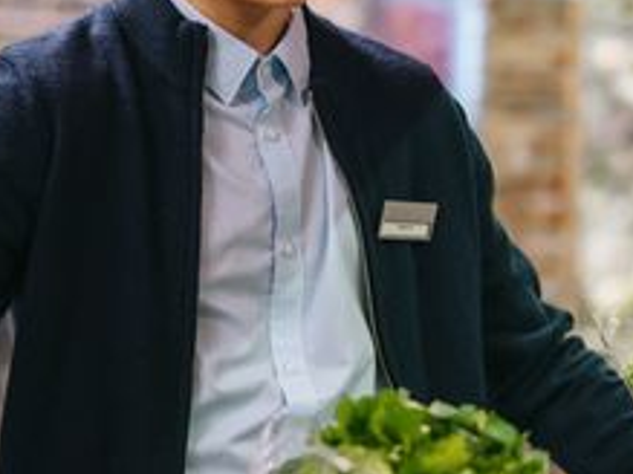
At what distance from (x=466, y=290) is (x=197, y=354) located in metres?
0.29

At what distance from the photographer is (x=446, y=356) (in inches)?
85.6

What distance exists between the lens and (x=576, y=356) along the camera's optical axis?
2293mm

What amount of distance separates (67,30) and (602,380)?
0.64 metres

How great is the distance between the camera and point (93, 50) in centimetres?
209

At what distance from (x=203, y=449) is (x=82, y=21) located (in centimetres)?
43

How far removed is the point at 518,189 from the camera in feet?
31.0

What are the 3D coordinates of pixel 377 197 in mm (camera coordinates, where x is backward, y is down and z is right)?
(-2145, -38, 59)

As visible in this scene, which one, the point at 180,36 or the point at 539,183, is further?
the point at 539,183

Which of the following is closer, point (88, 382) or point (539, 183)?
point (88, 382)

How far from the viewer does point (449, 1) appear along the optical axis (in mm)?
28121

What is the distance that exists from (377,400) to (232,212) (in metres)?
0.46

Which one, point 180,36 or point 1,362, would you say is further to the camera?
point 1,362

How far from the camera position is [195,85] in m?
2.09

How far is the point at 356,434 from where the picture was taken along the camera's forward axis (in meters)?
1.67

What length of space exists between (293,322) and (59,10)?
8.08 metres

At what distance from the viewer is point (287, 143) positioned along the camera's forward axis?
215cm

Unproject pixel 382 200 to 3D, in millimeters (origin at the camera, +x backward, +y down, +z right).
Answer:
(-2147, -35, 64)

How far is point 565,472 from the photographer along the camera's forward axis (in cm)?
234

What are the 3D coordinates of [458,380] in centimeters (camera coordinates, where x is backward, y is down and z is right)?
(-218, 14, 14)

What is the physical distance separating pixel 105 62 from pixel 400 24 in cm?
2530
